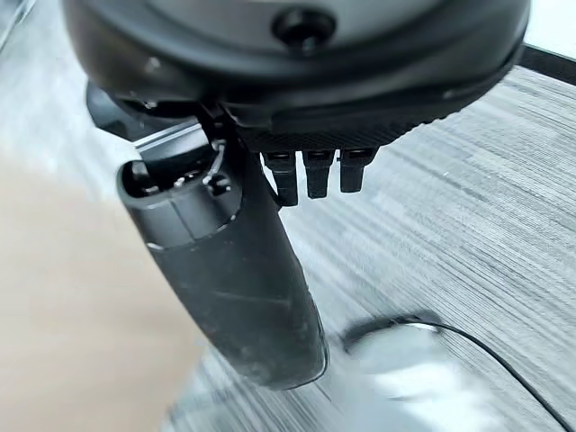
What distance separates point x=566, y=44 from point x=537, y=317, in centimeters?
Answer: 52.5 centimeters.
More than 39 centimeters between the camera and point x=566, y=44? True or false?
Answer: True.
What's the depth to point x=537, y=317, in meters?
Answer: 0.440 meters.
